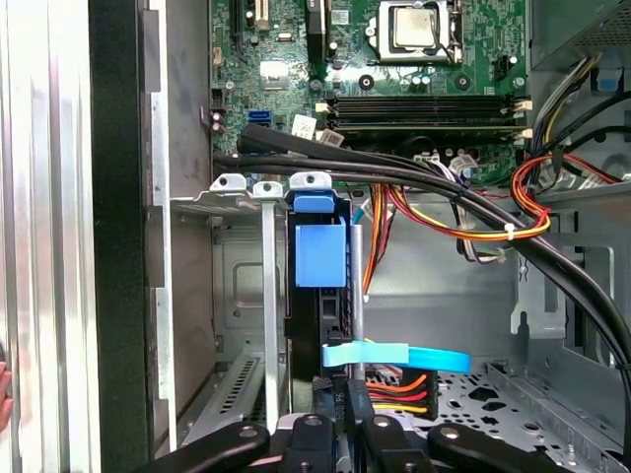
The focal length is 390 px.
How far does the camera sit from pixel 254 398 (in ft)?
0.753

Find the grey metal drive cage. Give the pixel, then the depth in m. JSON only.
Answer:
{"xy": [232, 181], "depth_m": 0.162}

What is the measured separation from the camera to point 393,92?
0.303 metres

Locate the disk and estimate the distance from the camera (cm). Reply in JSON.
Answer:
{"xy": [320, 251], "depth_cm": 16.3}

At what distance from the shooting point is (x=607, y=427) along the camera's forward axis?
0.736ft

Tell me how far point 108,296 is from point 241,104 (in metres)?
0.202

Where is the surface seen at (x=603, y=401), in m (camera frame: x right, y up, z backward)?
(0.171, -0.095, -0.229)

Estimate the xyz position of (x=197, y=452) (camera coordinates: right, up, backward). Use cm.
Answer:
(-2.8, -5.1, -9.3)

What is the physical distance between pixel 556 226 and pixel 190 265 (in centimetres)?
25.4

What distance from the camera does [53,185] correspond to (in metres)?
0.322

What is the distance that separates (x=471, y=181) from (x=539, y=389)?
0.161m

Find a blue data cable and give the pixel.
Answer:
[394, 358]

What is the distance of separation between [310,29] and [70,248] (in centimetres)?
25.9

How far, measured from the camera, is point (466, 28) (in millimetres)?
302

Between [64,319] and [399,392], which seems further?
[64,319]

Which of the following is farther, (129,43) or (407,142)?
(407,142)

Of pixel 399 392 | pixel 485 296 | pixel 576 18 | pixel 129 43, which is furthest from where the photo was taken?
pixel 485 296

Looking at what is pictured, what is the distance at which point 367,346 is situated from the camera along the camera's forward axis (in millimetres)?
157

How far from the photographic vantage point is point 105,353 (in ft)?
0.482

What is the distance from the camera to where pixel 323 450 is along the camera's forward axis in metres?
0.095
